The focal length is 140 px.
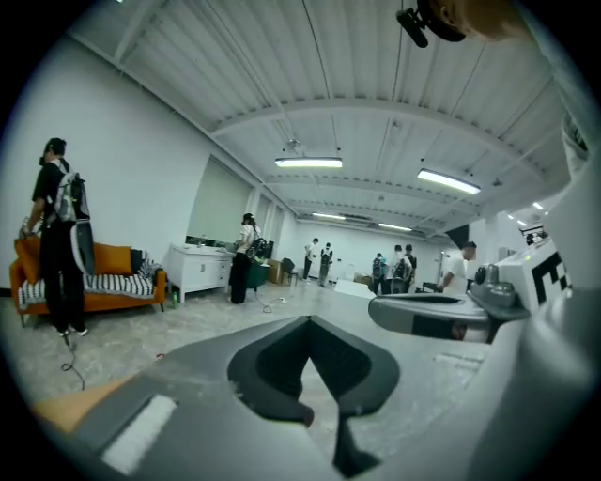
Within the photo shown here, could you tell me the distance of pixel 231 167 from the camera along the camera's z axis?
8.458ft

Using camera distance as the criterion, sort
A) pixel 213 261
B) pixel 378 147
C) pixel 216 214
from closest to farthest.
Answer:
pixel 378 147 < pixel 213 261 < pixel 216 214

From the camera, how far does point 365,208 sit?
4266 mm

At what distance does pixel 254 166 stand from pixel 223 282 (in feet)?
8.61

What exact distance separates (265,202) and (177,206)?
267.4 centimetres

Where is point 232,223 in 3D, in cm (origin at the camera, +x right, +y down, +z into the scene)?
(-170.5, -51.9, 309.2)

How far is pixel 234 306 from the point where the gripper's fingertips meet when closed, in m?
2.39

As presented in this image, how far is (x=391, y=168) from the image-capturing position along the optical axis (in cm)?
215.7

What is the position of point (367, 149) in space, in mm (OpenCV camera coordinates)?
(981, -1507, 1890)

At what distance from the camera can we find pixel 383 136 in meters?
1.53

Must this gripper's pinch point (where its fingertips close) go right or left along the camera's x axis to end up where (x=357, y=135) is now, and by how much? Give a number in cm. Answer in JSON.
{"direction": "right", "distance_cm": 73.3}

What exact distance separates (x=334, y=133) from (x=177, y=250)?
2.81 metres

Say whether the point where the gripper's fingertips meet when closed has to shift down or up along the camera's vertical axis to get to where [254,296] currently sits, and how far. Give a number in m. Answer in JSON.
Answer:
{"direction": "down", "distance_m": 0.966}

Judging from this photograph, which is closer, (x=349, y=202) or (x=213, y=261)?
(x=213, y=261)

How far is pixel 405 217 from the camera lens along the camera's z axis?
3.89m

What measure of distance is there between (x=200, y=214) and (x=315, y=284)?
4174mm

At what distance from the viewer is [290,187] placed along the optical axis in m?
3.92

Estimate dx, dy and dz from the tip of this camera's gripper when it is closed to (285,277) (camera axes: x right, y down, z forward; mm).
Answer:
(-647, 969, 4277)

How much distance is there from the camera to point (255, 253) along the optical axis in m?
2.04

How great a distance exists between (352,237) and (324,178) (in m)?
2.67

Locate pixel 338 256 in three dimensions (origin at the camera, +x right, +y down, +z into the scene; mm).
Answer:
(1223, 398, 5141)

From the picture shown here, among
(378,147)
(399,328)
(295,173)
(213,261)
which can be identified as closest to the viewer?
(399,328)

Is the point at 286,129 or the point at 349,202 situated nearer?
the point at 286,129

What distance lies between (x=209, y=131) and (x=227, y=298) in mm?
2831

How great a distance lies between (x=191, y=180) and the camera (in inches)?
72.24

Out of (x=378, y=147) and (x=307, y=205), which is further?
(x=307, y=205)

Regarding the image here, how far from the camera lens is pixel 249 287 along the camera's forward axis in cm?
296.2
